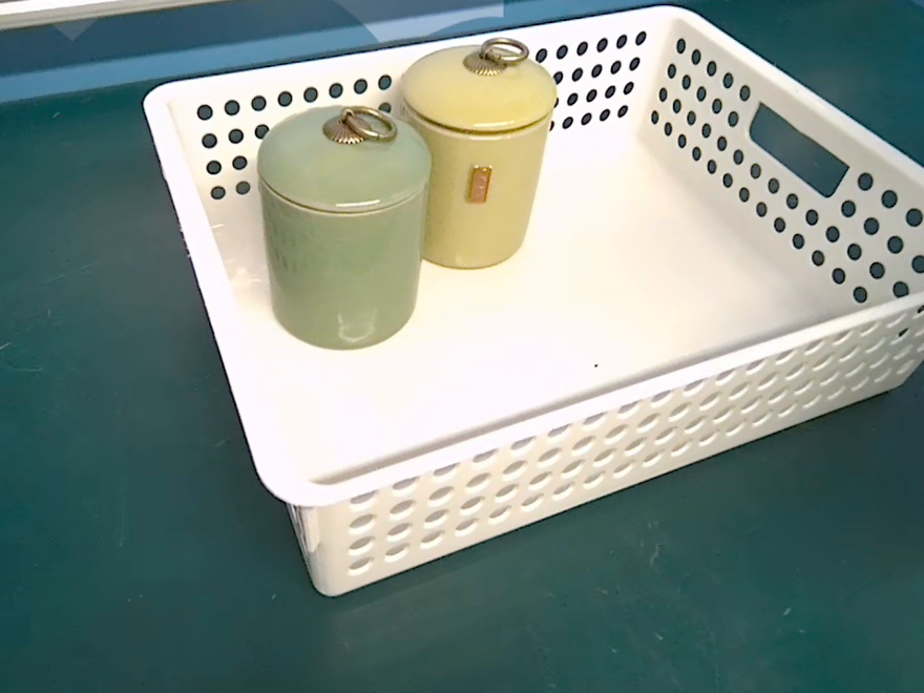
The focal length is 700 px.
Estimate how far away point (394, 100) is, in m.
0.408
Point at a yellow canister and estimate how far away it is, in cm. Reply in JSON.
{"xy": [475, 92], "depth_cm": 34.4}
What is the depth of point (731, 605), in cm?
27.5
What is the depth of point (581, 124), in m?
0.472
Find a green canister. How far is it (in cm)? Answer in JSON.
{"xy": [341, 162], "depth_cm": 30.5}
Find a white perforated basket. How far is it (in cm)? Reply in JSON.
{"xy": [706, 302], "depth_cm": 38.1}
